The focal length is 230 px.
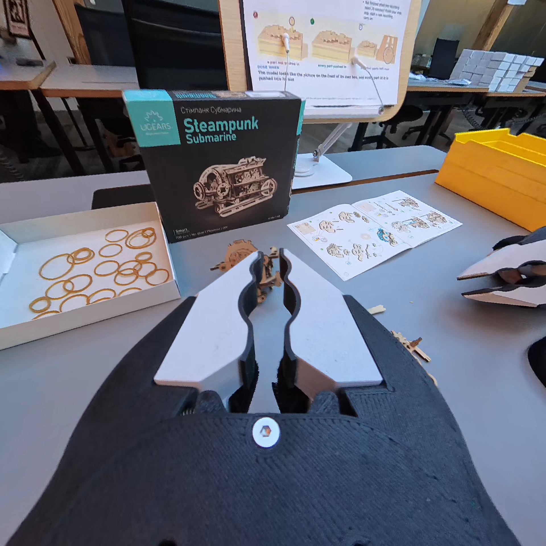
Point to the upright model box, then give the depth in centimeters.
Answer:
(218,165), 28.2 centimeters

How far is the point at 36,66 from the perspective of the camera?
1266 mm

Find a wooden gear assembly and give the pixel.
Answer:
[242,254]

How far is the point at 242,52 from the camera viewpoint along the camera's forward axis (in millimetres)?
315

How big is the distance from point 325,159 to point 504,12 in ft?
15.224

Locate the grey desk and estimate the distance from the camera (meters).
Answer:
(85, 364), 0.209 meters

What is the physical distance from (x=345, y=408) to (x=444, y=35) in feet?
22.066

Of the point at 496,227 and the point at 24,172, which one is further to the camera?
the point at 24,172

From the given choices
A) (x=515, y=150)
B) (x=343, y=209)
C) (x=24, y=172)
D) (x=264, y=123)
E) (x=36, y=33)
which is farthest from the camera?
(x=36, y=33)

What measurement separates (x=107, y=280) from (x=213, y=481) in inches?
11.81

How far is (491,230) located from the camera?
1.393ft

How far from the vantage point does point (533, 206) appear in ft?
1.358

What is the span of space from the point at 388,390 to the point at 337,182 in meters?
0.513

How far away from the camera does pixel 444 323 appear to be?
273 millimetres

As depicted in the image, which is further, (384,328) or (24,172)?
(24,172)

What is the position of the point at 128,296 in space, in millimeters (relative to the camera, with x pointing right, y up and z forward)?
(-145, -24, 230)

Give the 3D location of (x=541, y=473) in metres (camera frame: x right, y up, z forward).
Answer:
(0.213, -0.159, 0.182)

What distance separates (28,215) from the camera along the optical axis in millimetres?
347

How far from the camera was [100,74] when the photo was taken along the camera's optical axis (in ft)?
4.483

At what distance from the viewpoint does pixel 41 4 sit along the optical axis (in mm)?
2499
